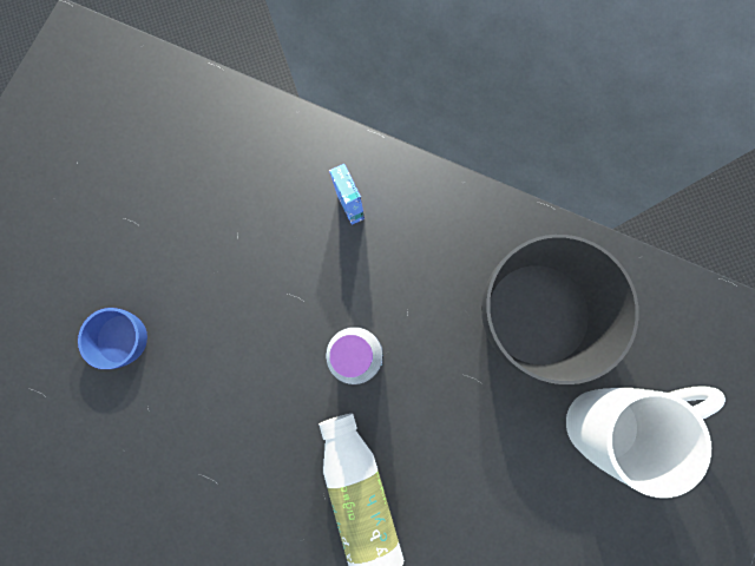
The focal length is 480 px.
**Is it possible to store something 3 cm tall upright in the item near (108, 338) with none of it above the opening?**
No

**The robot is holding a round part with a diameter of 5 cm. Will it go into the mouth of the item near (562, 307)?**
Yes

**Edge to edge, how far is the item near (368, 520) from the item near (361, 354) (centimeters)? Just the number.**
3

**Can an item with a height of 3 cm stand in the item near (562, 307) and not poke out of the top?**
Yes

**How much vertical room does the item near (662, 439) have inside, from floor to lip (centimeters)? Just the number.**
9

